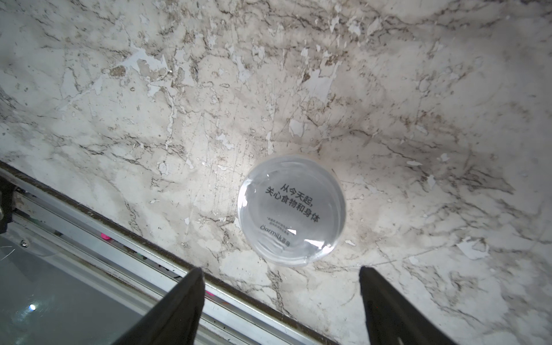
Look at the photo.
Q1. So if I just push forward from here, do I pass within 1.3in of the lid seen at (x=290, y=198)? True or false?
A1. True.

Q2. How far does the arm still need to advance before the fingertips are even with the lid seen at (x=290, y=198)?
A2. 4.1cm.

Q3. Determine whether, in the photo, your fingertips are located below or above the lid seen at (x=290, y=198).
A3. Below.

